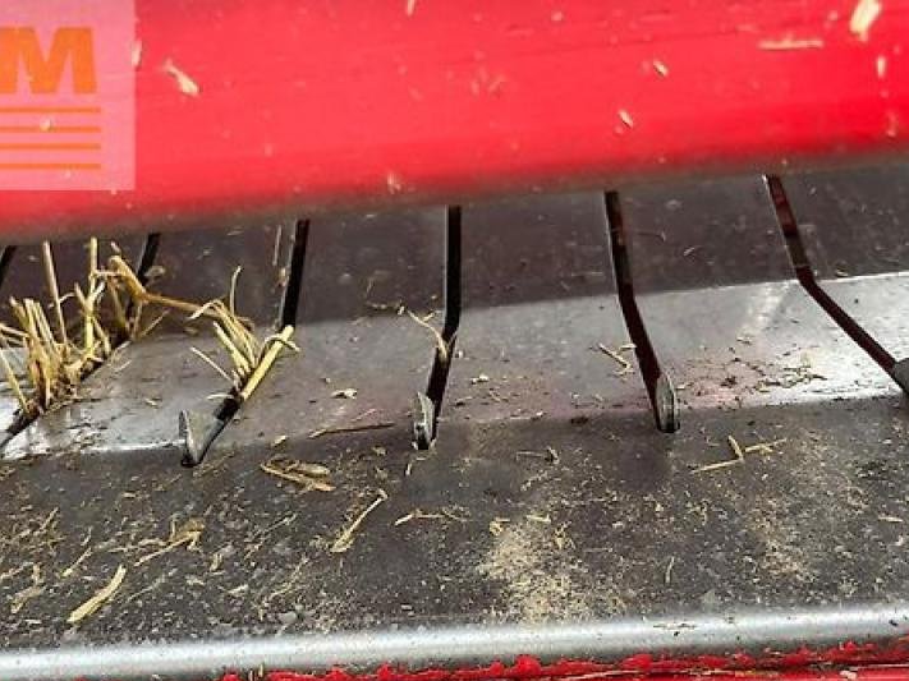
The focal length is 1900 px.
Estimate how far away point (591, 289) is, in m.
0.669
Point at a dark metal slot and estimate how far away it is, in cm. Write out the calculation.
Location: (233, 400)
Opposite edges: (184, 465), (308, 222)
Size in the image = sqrt((308 - 184)**2 + (465 - 222)**2) = 273 px
Actual size ~ 8.7 cm
Depth = focal length * actual size / size in the image = 1900 * 8.7 / 273 = 60.5 cm
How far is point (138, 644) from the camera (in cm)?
52.0
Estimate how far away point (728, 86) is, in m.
0.501
